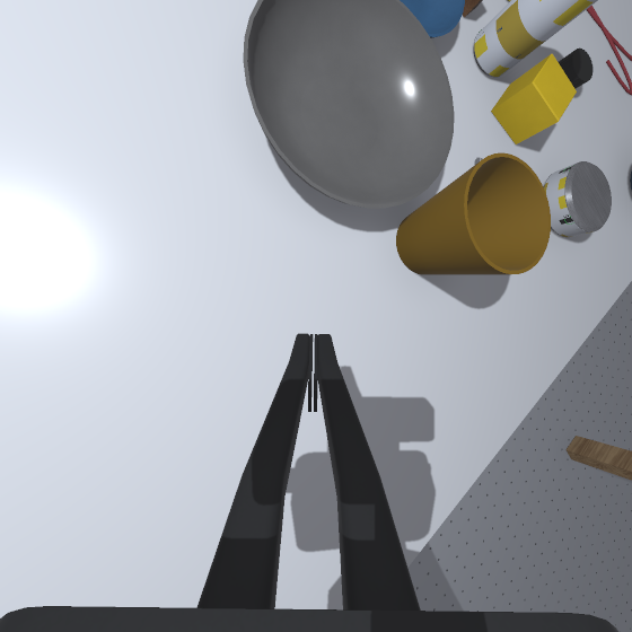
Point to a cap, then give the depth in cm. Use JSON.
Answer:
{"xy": [577, 67], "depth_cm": 40.6}

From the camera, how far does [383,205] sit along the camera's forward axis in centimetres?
27.7

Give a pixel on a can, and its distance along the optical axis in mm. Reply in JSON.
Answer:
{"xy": [521, 32], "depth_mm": 331}

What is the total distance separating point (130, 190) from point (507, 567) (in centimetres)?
169.7

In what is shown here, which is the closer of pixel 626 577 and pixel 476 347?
pixel 476 347

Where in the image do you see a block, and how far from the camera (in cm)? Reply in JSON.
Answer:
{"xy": [534, 101], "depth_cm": 35.1}

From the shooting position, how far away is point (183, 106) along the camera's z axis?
26.1cm

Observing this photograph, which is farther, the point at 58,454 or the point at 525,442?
the point at 525,442

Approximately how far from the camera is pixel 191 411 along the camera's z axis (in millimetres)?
258

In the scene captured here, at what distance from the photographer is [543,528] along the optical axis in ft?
4.412

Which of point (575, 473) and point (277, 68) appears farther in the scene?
point (575, 473)

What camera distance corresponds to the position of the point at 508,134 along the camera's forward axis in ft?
1.296

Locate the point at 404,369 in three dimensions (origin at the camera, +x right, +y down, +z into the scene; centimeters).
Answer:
(8.8, 5.4, 33.3)

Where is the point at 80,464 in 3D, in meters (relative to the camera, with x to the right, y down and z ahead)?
(-0.163, 0.103, 0.231)

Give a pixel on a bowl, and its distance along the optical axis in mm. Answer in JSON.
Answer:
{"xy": [350, 96], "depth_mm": 313}

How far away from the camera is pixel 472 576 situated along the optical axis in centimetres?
120.0

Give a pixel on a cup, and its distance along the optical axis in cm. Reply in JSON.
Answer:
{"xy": [493, 218], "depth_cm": 30.5}

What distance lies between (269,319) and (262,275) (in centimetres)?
3.8

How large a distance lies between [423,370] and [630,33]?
0.619 meters

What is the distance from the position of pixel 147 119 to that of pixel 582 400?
1.844 meters

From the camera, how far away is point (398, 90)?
0.323 m

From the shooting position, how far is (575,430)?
56.42 inches
